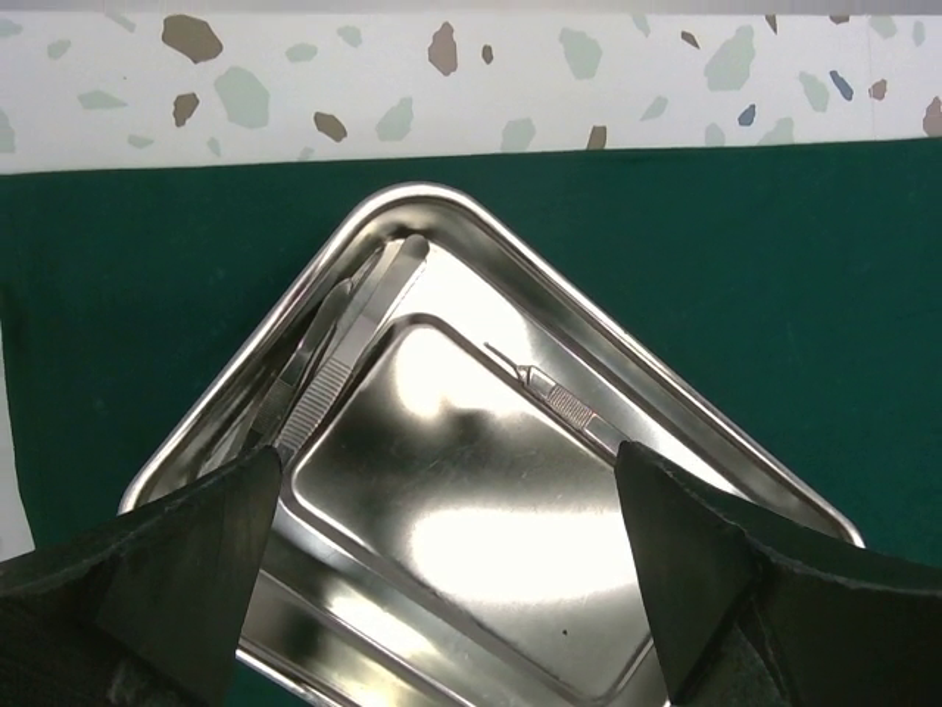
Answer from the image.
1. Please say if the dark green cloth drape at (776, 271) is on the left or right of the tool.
The dark green cloth drape at (776, 271)? right.
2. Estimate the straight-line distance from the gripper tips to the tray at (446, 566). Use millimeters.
Roughly 103 millimeters.
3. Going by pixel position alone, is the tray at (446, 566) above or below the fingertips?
In the image, the tray at (446, 566) is below the fingertips.
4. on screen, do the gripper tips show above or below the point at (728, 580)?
The gripper tips appear above the point at (728, 580) in the image.
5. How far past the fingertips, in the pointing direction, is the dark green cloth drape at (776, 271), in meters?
Around 0.12 meters forward.
